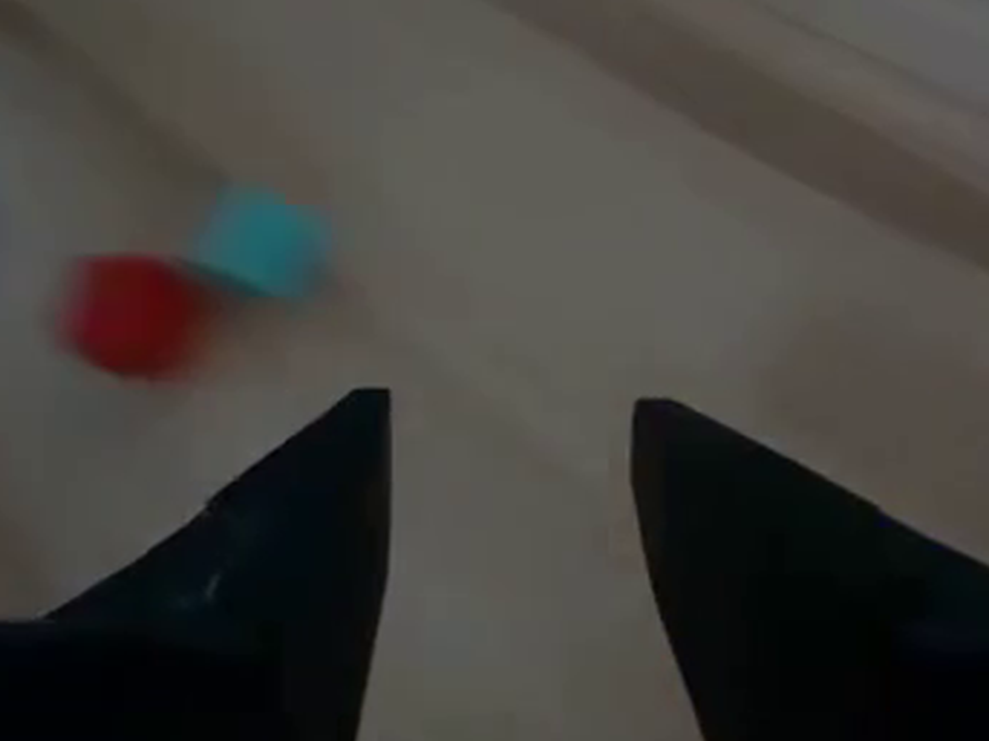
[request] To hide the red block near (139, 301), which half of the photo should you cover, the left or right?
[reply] left
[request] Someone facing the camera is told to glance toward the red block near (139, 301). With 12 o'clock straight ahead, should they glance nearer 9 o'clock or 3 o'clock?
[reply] 3 o'clock
